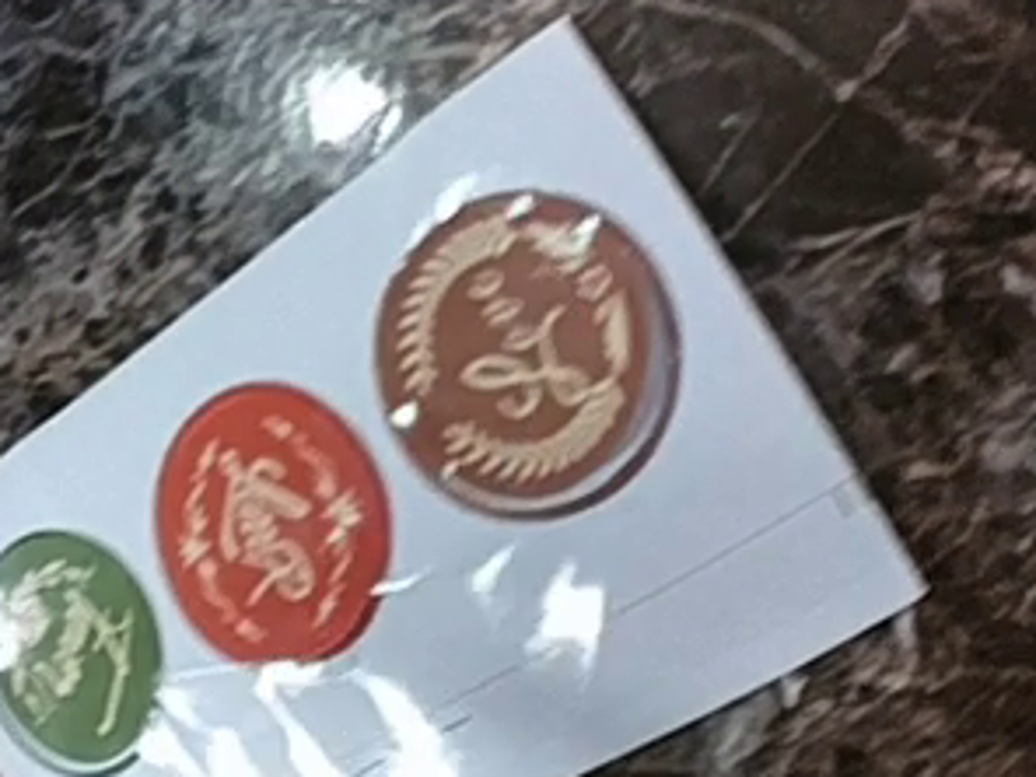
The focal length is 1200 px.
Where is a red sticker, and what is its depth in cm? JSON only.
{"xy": [274, 530], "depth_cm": 13.3}
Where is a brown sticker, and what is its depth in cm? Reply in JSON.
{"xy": [530, 355], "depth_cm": 12.0}
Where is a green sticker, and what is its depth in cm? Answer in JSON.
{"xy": [64, 617], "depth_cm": 14.8}
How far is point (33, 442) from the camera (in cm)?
15.0
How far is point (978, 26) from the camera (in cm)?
9.9
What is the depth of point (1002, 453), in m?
0.099
